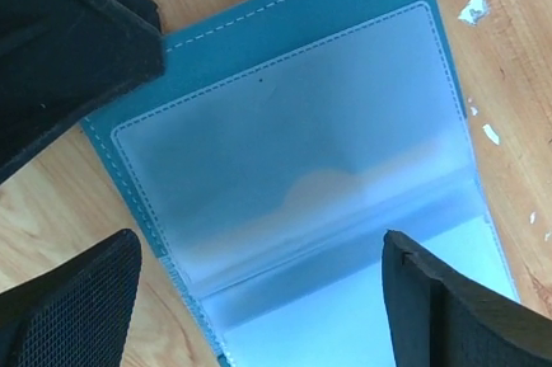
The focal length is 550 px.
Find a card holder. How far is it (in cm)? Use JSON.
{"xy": [285, 151], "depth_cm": 15.7}
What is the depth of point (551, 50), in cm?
17.5
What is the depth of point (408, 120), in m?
0.160
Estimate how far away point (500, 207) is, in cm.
19.0
